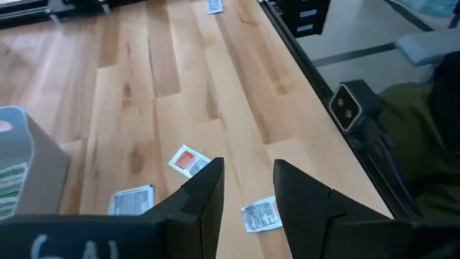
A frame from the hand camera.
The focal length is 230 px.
The end effector points straight at the white packet seen at <261, 214> after shifting 0.020 m right and 0.106 m down.
The along-axis distance from the fingertips to the white packet seen at <261, 214> works out to 0.098 m.
